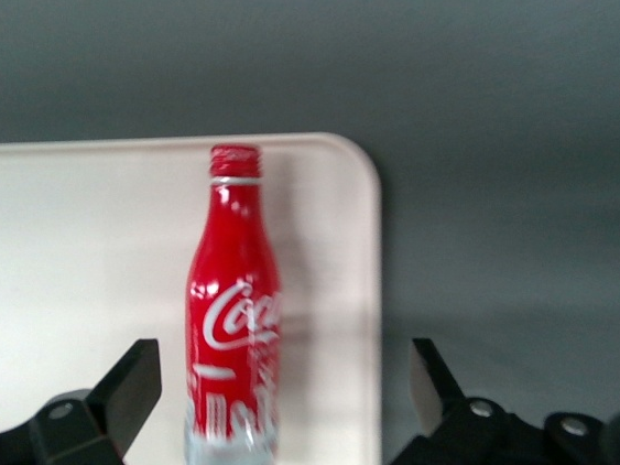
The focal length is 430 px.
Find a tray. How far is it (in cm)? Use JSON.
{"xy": [75, 236], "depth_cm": 29.2}
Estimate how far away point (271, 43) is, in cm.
27.2
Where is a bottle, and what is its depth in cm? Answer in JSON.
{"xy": [231, 305], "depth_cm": 22.0}
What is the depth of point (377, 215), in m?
0.260
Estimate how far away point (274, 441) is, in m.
0.234
